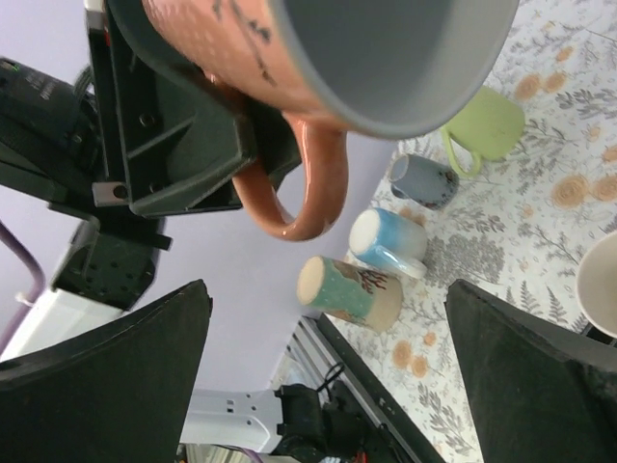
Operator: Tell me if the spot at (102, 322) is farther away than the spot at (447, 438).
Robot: No
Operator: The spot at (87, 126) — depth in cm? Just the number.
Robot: 24.4
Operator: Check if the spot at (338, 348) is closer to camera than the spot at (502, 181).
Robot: No
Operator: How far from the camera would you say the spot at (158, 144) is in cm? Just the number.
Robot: 16.5
